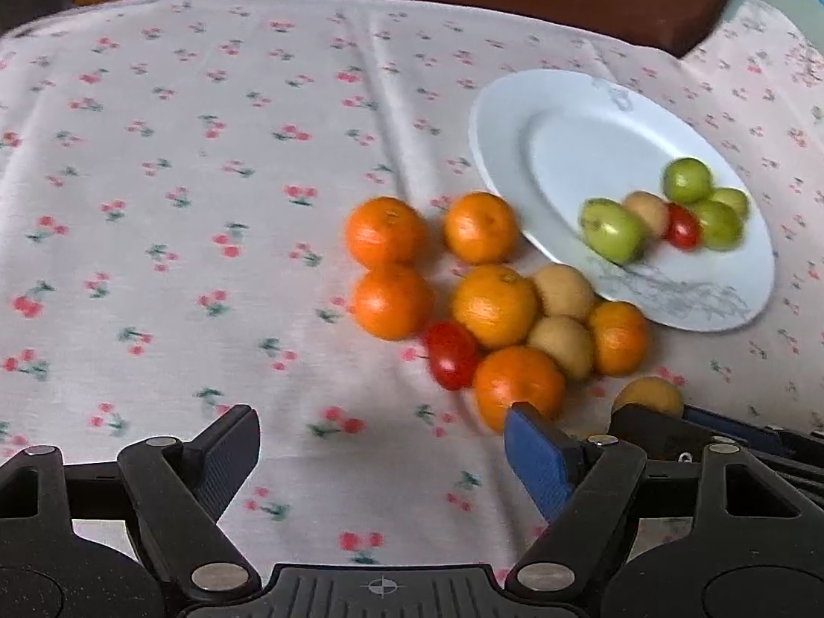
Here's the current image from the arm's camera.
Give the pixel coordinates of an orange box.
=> not visible
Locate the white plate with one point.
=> (504, 124)
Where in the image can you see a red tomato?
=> (451, 355)
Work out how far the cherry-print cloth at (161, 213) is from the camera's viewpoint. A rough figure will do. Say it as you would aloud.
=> nine inches
